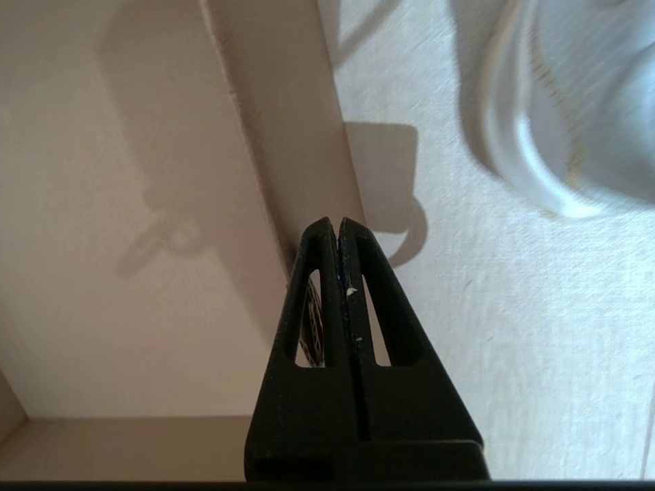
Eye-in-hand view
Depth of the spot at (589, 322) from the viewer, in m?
Its depth is about 0.238 m.

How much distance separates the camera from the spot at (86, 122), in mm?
Depth: 234 mm.

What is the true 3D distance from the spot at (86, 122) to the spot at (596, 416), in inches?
I get 13.1 in.

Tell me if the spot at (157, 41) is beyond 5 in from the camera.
Yep.

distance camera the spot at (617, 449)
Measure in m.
It's roughly 0.270 m from the lens.

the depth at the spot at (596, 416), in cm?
The camera is 26.2 cm from the spot at (596, 416).

